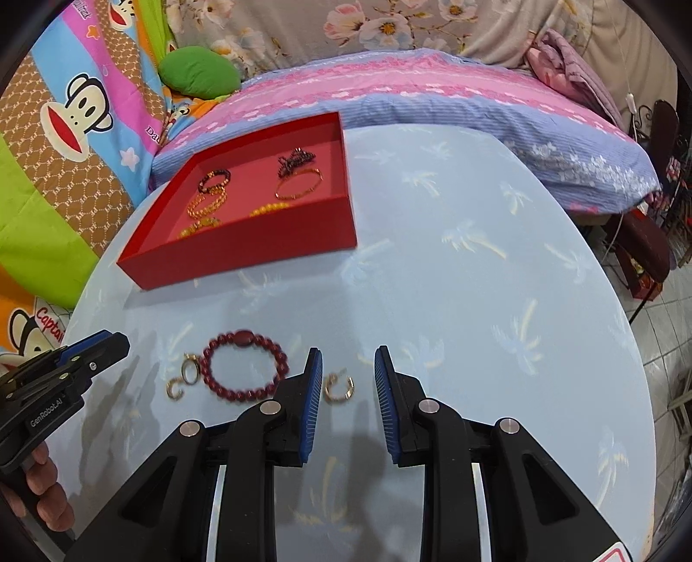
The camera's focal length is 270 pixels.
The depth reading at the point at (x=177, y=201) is 12.0 inches.
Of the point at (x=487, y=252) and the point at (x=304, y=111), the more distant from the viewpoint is the point at (x=304, y=111).
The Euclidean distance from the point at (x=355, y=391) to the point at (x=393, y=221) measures 5.7 inches.
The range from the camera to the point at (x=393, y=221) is 8.9 inches.
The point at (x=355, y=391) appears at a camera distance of 5.9 inches.
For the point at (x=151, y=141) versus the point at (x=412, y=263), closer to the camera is the point at (x=412, y=263).
